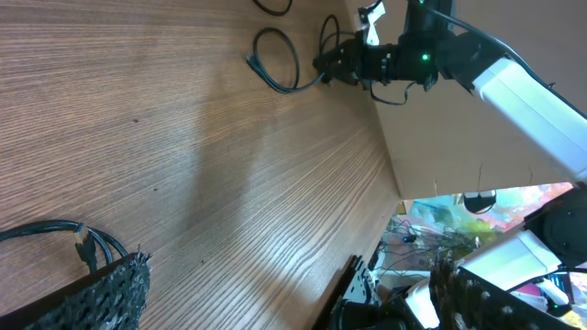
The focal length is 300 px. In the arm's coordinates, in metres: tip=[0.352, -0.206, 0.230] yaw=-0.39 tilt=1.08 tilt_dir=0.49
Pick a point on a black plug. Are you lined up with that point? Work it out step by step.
Black plug: at (84, 239)
Where the gripper would land if lowered straight down: (64, 258)
Error right in the picture ≈ 0.003 m
Error up in the picture ≈ 0.015 m
Picture right, in the arm's axes = (cos(yaw), sin(yaw)) = (cos(-0.39), sin(-0.39)) = (0.925, -0.380)
Picture up, in the arm's axes = (-sin(yaw), cos(yaw)) = (0.380, 0.925)
Move = error right × picture right + error up × picture up = 0.003 × (0.925, -0.380) + 0.015 × (0.380, 0.925) = (0.008, 0.013) m
Goal = tip + move = (0.352, -0.206) + (0.008, 0.013) = (0.360, -0.193) m
Length of the move = √(0.008² + 0.013²) = 0.015 m
Lined up (within 0.02 m)? 0.015 < 0.02, so yes
